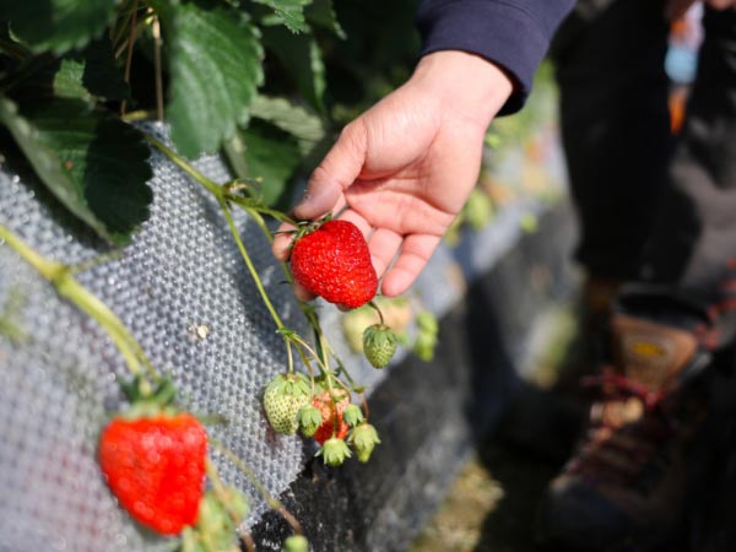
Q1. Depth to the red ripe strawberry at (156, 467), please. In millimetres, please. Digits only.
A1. 447

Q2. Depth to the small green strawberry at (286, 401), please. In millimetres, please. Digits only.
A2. 528

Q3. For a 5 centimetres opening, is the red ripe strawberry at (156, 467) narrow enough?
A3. yes

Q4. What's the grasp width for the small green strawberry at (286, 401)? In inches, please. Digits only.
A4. 0.7

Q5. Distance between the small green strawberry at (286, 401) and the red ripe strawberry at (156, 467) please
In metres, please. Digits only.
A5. 0.092

